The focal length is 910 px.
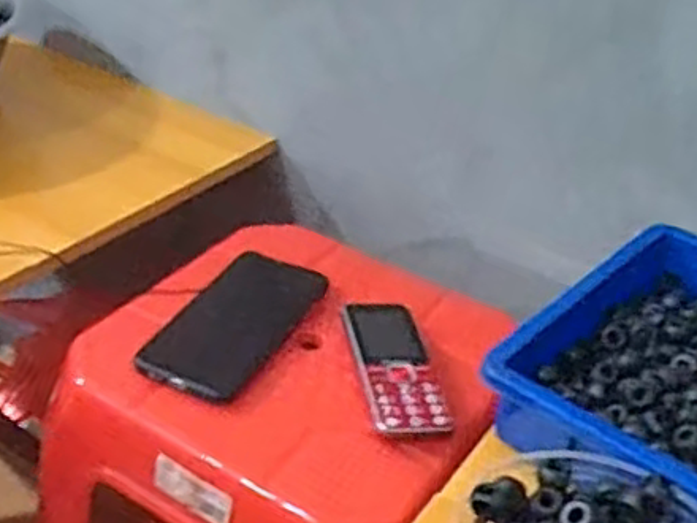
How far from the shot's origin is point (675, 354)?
1.889 feet

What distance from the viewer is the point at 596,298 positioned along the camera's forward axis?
24.38 inches

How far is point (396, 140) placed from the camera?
31.74 inches

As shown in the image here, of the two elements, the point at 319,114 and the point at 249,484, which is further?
the point at 319,114

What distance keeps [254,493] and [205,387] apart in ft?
0.302

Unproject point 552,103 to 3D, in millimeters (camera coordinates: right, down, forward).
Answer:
(156, -121, 707)

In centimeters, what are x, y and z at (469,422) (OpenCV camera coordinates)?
(8.0, 10.6, 60.6)

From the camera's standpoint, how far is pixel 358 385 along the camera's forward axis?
2.037 ft

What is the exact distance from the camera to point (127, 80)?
39.27 inches

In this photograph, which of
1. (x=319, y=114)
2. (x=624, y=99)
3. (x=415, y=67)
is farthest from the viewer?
(x=319, y=114)

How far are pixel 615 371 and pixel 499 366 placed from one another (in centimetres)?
8.0

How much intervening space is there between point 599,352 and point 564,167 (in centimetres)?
19.4

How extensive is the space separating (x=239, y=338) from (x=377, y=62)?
272mm

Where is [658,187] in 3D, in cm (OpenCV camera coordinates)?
(23.0, -5.5, 69.0)

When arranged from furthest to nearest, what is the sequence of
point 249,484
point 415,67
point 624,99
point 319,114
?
point 319,114 > point 415,67 > point 624,99 > point 249,484

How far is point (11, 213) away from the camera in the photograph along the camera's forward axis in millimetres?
766

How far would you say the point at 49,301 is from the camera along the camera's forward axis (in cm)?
111.4

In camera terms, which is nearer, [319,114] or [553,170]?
[553,170]

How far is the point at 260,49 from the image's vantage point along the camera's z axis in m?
0.864

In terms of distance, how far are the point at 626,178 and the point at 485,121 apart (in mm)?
119

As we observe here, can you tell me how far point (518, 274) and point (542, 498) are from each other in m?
0.353

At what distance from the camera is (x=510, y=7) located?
68.9cm

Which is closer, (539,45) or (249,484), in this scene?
(249,484)
